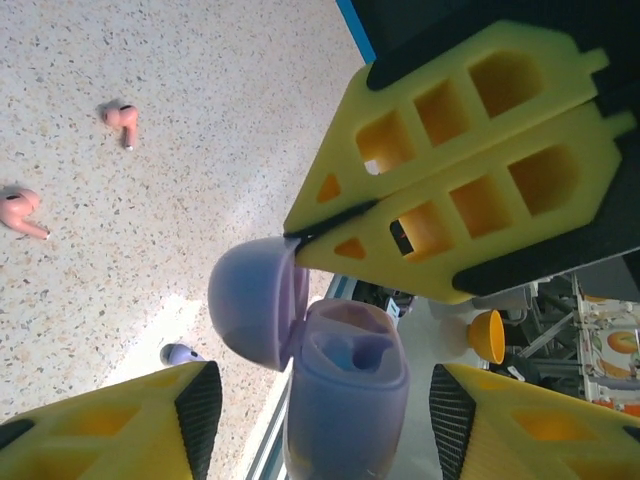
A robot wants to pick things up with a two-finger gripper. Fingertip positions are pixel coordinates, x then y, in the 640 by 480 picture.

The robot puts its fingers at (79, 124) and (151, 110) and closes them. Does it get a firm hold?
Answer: Yes

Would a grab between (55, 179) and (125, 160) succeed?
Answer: No

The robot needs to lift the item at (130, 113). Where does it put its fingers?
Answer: [[100, 155], [141, 100]]

